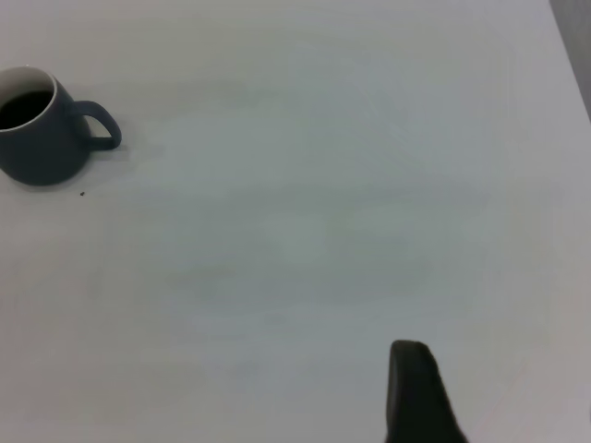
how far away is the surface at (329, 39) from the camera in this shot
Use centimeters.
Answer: Around 66.7 cm.
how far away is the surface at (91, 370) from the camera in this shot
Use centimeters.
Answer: Around 47.8 cm.
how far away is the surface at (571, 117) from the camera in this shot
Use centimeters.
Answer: Around 61.1 cm.
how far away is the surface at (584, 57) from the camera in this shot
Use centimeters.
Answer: Around 68.7 cm.
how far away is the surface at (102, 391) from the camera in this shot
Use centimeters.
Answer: Around 47.0 cm.
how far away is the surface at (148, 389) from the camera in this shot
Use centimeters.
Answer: Around 47.1 cm.
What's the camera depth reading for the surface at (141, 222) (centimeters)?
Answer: Around 54.8 cm.
